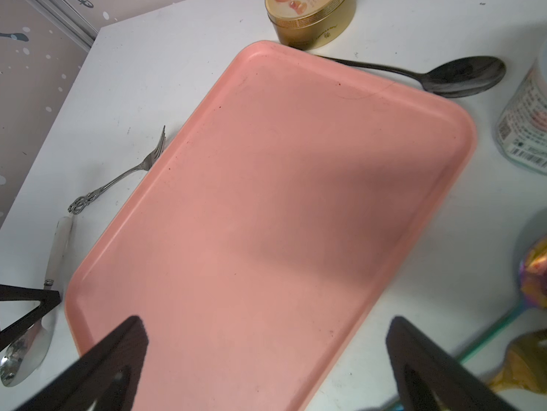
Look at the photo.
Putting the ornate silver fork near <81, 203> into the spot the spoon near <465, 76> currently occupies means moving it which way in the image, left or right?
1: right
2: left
1
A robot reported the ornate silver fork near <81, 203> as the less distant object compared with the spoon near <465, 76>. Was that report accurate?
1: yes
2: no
2
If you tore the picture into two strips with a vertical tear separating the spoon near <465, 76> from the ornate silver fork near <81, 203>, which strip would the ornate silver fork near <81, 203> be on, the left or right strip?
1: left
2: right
1
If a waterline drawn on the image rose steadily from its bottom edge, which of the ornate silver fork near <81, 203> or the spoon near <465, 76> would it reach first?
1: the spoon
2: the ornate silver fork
2
